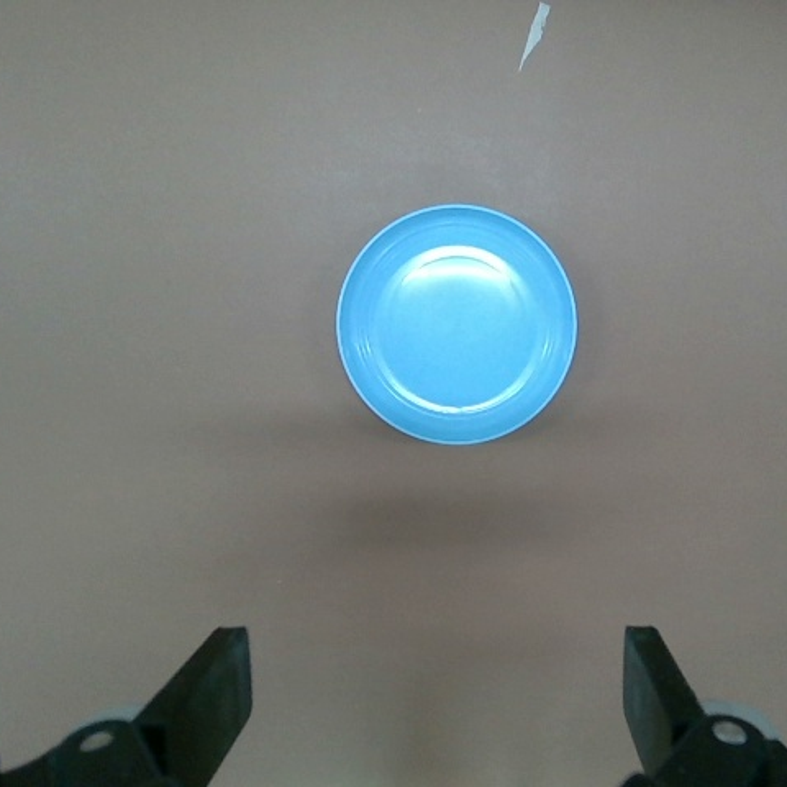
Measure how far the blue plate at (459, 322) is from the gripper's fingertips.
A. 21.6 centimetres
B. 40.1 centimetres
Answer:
B. 40.1 centimetres
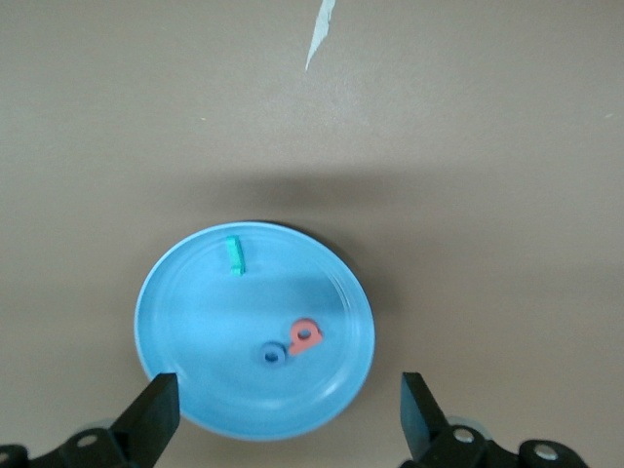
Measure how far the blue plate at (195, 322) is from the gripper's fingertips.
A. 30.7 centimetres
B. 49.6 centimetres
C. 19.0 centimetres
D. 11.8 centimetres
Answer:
C. 19.0 centimetres
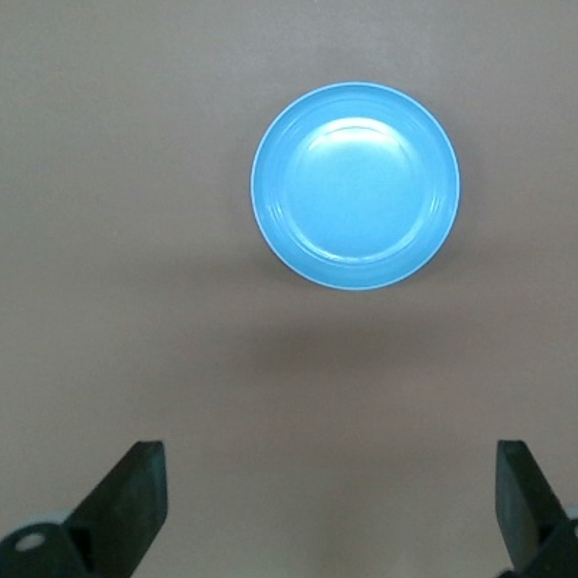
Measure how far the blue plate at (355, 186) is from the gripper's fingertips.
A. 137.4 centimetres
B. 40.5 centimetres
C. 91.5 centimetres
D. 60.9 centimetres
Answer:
B. 40.5 centimetres
